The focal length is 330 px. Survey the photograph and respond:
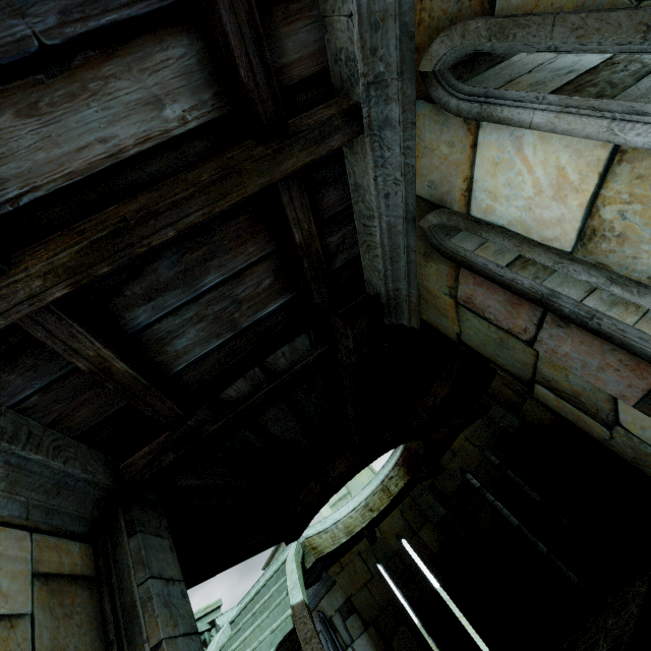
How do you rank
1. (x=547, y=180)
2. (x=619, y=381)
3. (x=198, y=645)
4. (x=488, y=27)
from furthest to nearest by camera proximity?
(x=198, y=645) → (x=619, y=381) → (x=547, y=180) → (x=488, y=27)

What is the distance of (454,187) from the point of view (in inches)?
81.4

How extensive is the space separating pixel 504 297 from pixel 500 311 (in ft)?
0.47

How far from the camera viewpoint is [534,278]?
1.99m

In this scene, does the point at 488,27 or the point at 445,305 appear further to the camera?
the point at 445,305

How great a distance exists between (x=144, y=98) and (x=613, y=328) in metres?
2.71

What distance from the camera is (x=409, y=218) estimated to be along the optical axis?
2.57 meters

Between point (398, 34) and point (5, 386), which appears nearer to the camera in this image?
point (398, 34)

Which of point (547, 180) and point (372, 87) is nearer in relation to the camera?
point (547, 180)

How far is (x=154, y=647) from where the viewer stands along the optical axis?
2008mm

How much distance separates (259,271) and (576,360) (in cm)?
230

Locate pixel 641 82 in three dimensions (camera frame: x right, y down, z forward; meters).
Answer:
(1.24, -0.95, 1.28)

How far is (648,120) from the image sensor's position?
1.17 metres

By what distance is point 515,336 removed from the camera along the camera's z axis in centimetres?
237

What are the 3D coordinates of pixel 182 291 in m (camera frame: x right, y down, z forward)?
(-1.04, -0.25, 2.36)

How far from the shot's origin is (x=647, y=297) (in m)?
1.48

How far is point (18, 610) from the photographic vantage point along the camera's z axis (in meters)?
1.61

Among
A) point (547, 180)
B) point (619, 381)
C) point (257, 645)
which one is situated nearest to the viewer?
point (547, 180)

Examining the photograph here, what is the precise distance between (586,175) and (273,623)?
7695mm

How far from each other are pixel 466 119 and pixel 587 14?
25.0 inches

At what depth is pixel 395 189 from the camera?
96.7 inches

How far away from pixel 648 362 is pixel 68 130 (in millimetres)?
3089

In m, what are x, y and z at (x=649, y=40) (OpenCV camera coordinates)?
(1.05, -0.92, 1.05)
